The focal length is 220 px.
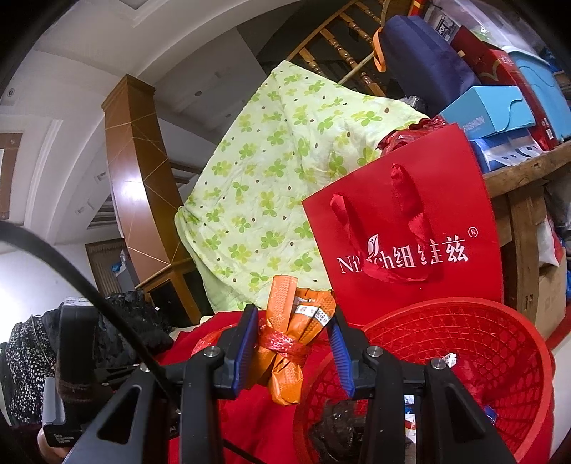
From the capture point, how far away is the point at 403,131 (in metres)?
0.362

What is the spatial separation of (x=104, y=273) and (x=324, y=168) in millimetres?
4646

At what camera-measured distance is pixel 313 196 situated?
0.420 metres

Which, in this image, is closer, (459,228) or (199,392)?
(199,392)

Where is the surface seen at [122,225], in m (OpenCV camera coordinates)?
(-1.187, -0.182, 1.220)

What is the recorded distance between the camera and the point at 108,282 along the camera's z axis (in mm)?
3262

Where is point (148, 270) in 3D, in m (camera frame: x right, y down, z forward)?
(-0.920, 0.127, 1.209)

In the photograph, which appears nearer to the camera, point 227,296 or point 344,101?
point 344,101

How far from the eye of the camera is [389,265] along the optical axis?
0.335 meters

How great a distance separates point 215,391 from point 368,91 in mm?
1542

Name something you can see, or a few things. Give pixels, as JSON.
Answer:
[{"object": "wooden shelf", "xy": [517, 175]}]

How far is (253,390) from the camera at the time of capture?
0.419 meters

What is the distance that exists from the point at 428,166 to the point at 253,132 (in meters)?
1.185

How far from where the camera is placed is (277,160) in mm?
1135

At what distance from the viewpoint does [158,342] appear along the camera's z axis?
80.9cm

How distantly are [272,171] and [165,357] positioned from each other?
3.543ft

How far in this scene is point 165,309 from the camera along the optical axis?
1.215 metres

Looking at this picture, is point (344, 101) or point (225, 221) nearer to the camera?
point (344, 101)
